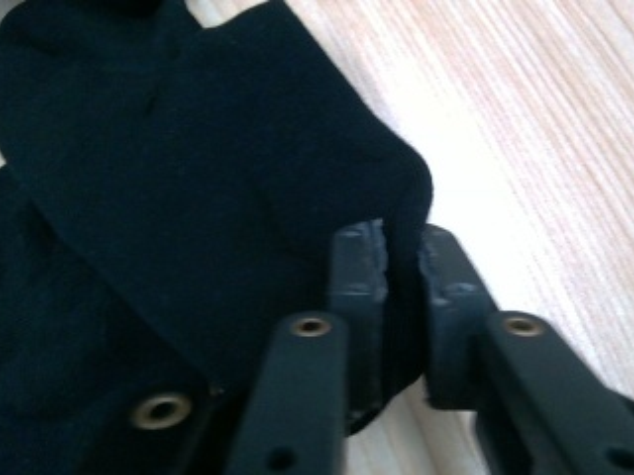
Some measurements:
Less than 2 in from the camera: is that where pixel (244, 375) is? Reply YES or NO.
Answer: NO.
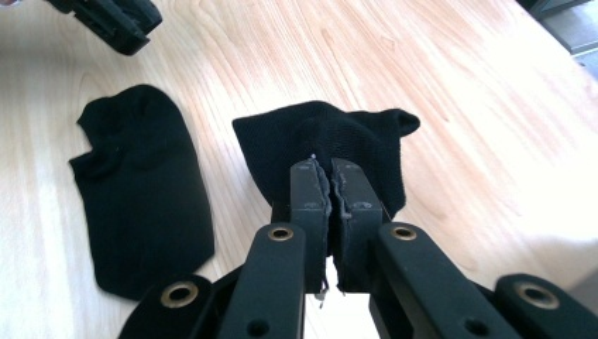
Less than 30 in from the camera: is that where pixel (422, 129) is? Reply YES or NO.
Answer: YES.
